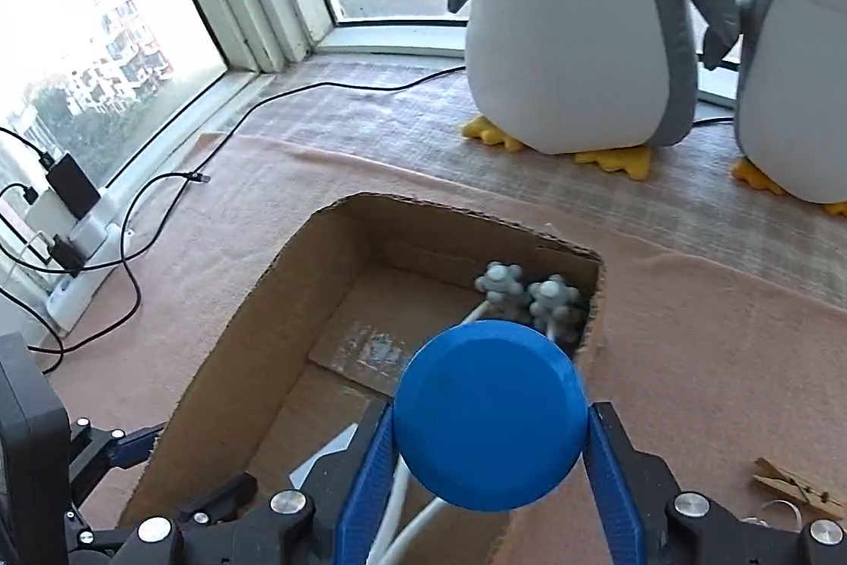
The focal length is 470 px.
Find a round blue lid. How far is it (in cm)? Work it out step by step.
Position in the image: (492, 403)
Endpoints: (393, 416), (587, 416)
Span in the image = 587 - 393 = 194 px
True span ~ 4.7 cm
Depth = focal length * true span / span in the image = 470 * 4.7 / 194 = 11.4 cm
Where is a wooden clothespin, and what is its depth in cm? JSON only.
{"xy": [780, 480], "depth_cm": 18.2}
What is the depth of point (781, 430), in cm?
20.5
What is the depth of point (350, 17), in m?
0.514
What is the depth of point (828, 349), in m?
0.222
